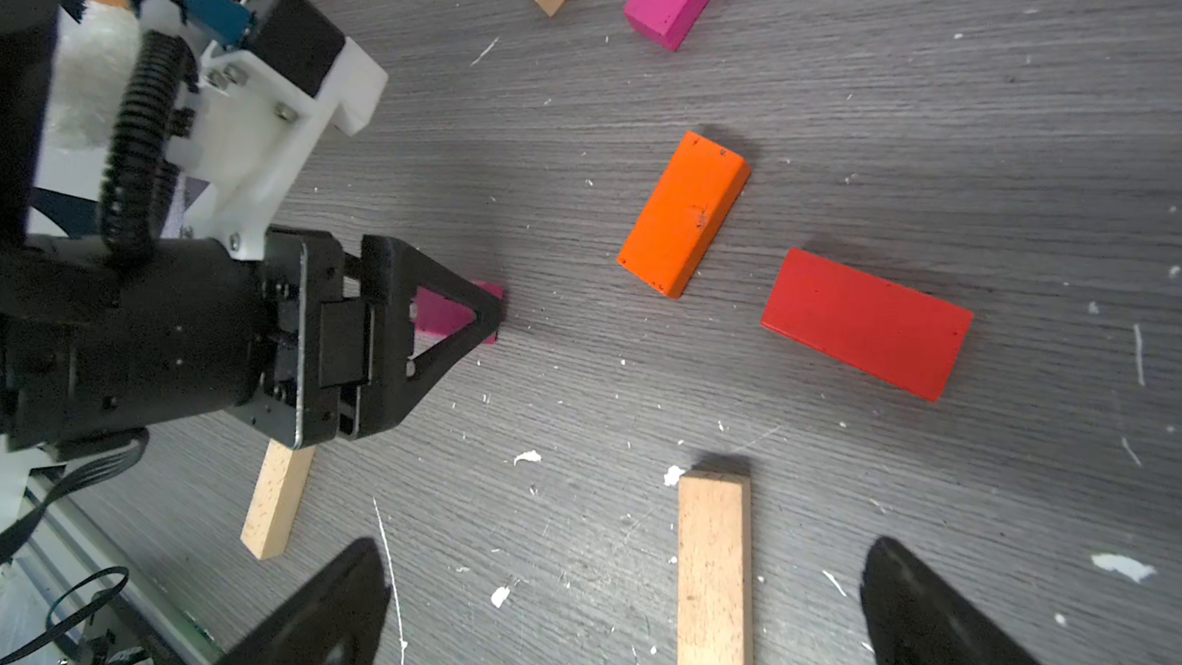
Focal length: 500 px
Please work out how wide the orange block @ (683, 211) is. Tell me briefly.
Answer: 1.2 inches wide.
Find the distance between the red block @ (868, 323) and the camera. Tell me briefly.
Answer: I'd estimate 6.6 inches.
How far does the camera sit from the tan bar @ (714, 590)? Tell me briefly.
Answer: I'd estimate 7.0 inches.
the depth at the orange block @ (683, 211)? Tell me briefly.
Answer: Approximately 8.1 inches.
